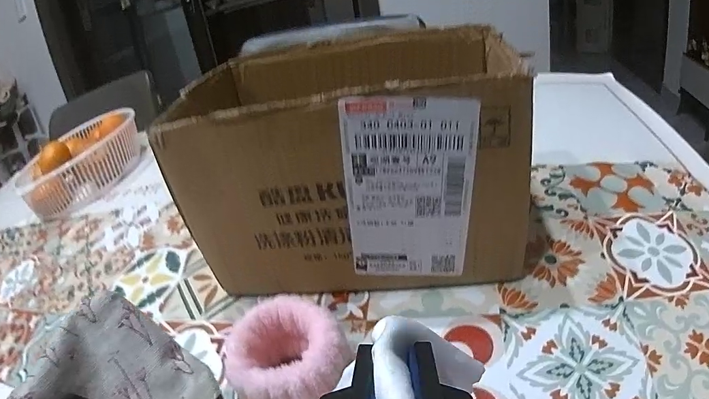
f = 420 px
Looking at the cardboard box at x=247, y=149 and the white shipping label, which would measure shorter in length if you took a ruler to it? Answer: The white shipping label
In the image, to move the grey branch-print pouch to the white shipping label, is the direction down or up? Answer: Up
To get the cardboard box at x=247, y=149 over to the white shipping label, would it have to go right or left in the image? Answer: Right
